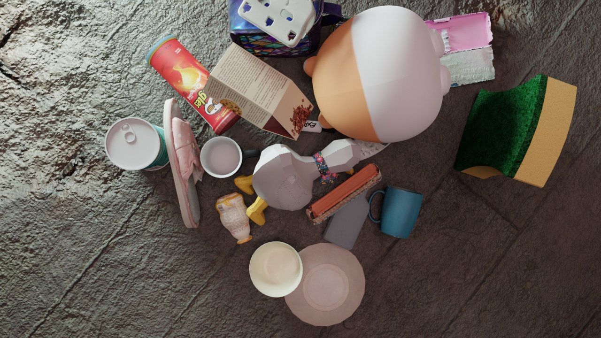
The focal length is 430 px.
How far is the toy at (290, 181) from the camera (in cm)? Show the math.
Opposite edges: (251, 220), (352, 140)
True size: about 26.5 cm
Size in the image = sqrt((352 - 251)^2 + (220 - 140)^2) = 129 px
Depth = focal length * true size / size in the image = 430 * 26.5 / 129 = 88.3 cm
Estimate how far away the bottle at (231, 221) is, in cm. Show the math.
Opposite edges: (226, 195), (244, 243)
True size: about 11.0 cm
Size in the image = sqrt((244 - 226)^2 + (243 - 195)^2) = 51 px
Depth = focal length * true size / size in the image = 430 * 11.0 / 51 = 92.7 cm
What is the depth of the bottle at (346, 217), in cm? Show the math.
Opposite edges: (365, 190), (339, 246)
True size: about 13.7 cm
Size in the image = sqrt((365 - 339)^2 + (246 - 190)^2) = 62 px
Depth = focal length * true size / size in the image = 430 * 13.7 / 62 = 95.0 cm
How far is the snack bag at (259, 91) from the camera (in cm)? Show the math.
Opposite edges: (215, 66), (305, 123)
True size: about 21.6 cm
Size in the image = sqrt((305 - 215)^2 + (123 - 66)^2) = 107 px
Depth = focal length * true size / size in the image = 430 * 21.6 / 107 = 86.8 cm
